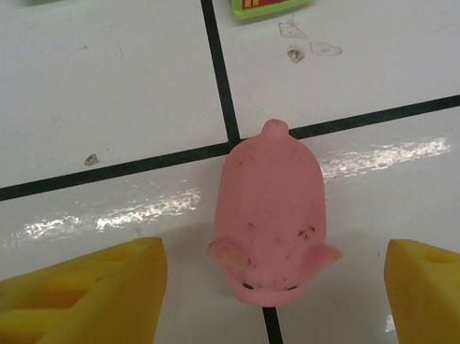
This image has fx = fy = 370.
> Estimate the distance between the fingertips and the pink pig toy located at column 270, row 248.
0.4 centimetres
